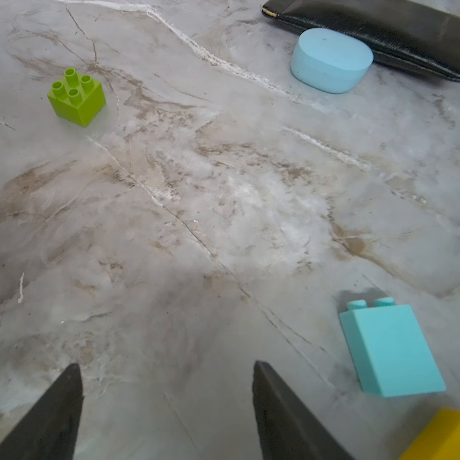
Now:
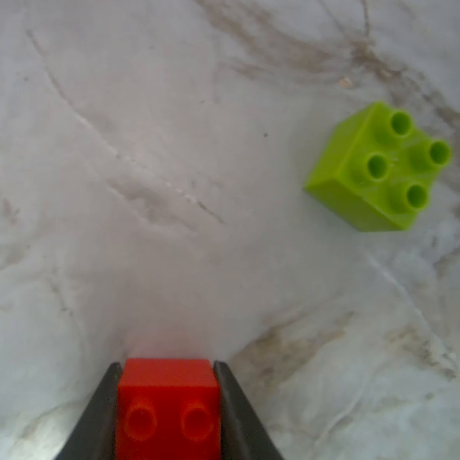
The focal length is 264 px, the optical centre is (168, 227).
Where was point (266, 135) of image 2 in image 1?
[42, 98]
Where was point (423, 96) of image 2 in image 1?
[121, 77]
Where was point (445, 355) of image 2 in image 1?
[129, 176]
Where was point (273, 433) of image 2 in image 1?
[22, 215]
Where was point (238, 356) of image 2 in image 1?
[11, 181]
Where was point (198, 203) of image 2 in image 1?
[4, 124]
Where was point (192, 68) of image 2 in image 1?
[13, 81]
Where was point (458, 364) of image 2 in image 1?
[136, 179]
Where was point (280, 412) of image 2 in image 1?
[29, 205]
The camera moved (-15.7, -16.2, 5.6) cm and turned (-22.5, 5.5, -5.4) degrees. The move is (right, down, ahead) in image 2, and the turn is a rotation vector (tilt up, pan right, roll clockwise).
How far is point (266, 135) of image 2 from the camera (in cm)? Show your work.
In image 1: (42, 98)
Lens distortion: small, but non-square pixels can throw off triangulation
Estimated depth ≈ 10.7 cm
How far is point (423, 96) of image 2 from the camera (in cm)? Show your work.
In image 1: (121, 77)
Lens distortion: small, but non-square pixels can throw off triangulation
Estimated depth ≈ 11.4 cm
